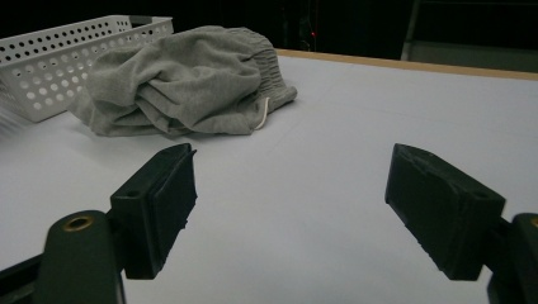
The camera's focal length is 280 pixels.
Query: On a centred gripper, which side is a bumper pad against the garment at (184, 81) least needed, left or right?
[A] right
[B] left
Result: A
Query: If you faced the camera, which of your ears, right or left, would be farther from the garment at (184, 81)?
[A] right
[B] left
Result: B
